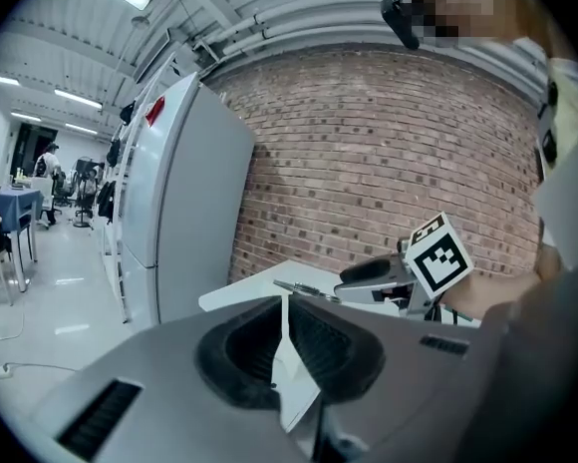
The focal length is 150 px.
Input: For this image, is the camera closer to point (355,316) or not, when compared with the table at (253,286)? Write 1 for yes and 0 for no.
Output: 1
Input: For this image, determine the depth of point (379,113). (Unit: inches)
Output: Approx. 26.0 in.
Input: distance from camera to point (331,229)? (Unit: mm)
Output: Approx. 793 mm.
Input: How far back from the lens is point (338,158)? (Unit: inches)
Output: Approx. 30.2 in.
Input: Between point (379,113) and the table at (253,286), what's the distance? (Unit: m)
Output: Approx. 1.092 m.
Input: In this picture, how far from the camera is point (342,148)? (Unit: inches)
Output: Approx. 29.7 in.
